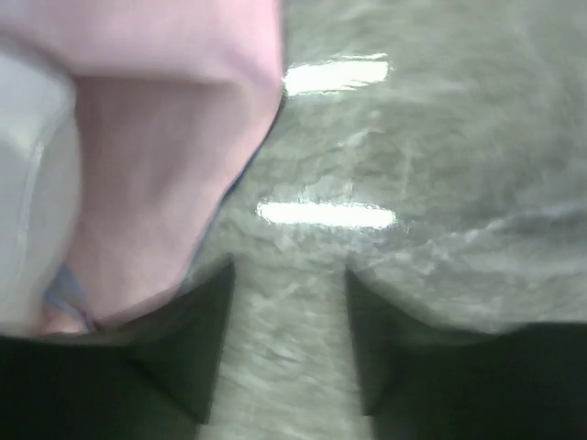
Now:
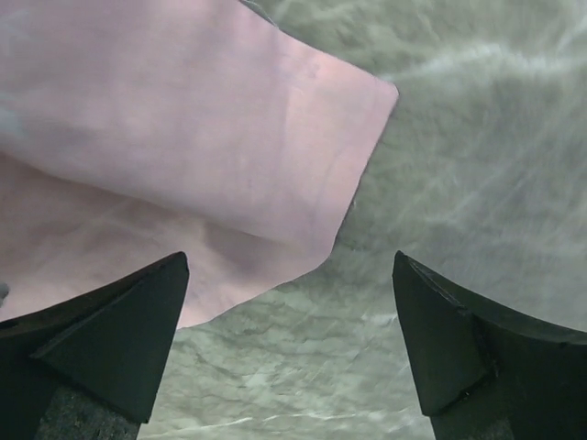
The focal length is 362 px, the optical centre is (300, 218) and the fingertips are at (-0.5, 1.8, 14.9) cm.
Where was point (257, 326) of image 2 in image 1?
[265, 186]
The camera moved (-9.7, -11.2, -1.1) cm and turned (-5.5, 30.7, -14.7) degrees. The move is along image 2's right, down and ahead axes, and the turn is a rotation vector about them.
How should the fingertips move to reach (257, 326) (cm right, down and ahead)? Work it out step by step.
Same point in image 1: (265, 186)
Lens distortion: small
Without the rotation = (265, 186) rotated by (5.5, -30.7, 14.7) degrees = (53, 100)
Disparity in y = 100 − 326 = -226 px
Pixels from centre = 100 − 218 = -118 px
Depth = (focal length × move down − pixels from centre × move ahead) / disparity = (362 × (-11.2) − (-118) × (-1.1)) / (-226) = (-4054.4 − 129.8) / (-226) = -4184.2 / (-226) = 18.5 cm
Right of the camera = (x − centre x) × depth / focal length = (257 − 300) × 18.5 / 362 = -2.2 cm
Down from the camera = (y − centre y) × depth / focal length = (326 − 218) × 18.5 / 362 = 5.5 cm
From the fingertips = (right, down, depth) − fingertips = (-2.2, 5.5, 18.5) − (-0.5, 1.8, 14.9) = (-1.7, 3.7, 3.6) cm
Between the fingers? no
